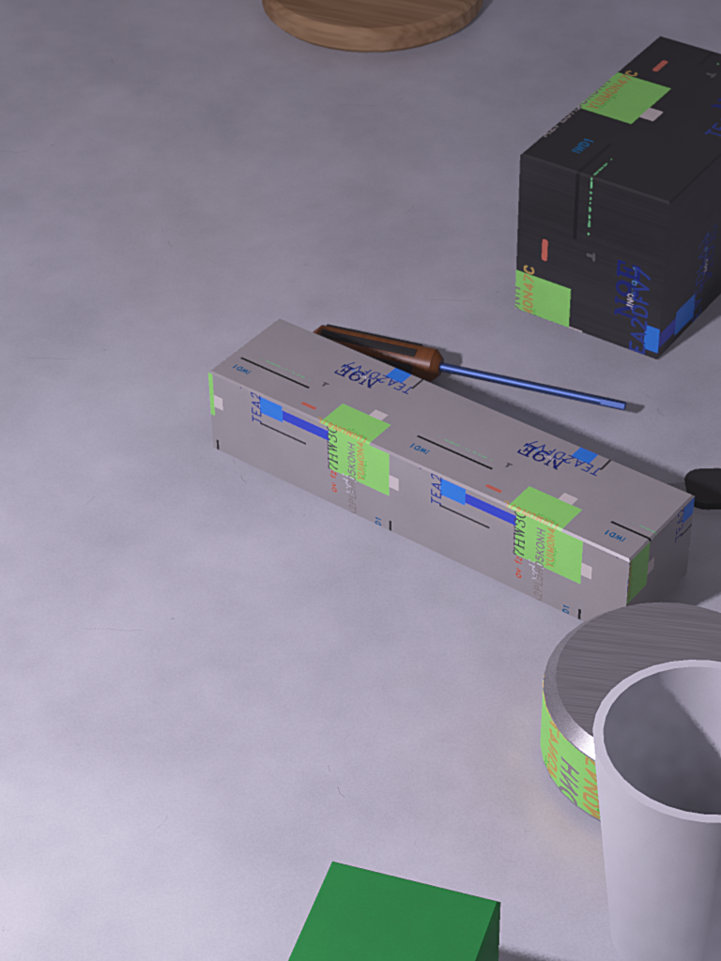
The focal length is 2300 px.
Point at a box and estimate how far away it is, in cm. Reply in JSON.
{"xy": [627, 204], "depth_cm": 92.5}
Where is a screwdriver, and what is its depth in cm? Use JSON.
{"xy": [435, 364], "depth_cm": 94.3}
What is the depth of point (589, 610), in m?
0.832
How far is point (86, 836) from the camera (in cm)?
76.0
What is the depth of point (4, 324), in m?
0.988
